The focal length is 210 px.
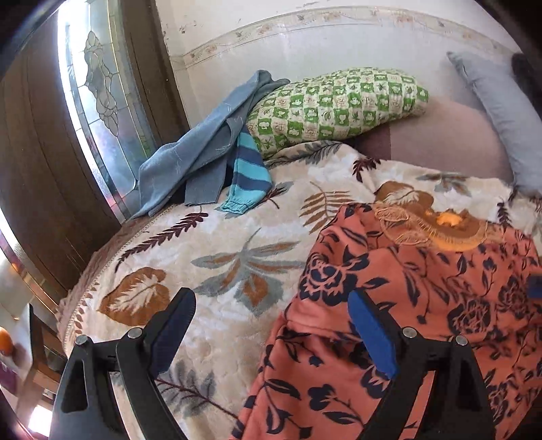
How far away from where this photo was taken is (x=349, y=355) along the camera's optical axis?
0.518 ft

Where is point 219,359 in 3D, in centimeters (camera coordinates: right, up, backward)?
(-5.3, -12.9, -18.0)

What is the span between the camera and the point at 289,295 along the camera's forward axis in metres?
0.24

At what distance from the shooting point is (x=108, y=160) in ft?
2.09

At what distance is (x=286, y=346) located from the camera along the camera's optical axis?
17.4 centimetres

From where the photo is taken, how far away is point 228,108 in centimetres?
45.5

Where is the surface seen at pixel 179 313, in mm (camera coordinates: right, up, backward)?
(-43, -38, -86)

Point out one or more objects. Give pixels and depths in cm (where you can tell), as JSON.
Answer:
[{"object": "orange floral garment", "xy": [423, 304]}, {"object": "leaf-print blanket", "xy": [220, 257], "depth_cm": 31.2}, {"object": "green checked pillow", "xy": [335, 101], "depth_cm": 42.4}]

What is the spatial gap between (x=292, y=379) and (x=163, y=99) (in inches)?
46.68

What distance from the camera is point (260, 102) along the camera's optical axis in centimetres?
51.0

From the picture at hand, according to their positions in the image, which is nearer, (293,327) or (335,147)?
(293,327)

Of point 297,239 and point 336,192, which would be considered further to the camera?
point 336,192

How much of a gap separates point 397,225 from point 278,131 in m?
0.36

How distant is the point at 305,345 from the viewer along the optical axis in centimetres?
17.6

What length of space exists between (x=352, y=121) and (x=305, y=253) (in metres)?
0.36

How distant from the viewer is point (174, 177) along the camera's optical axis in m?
0.45

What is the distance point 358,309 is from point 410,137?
0.56 m
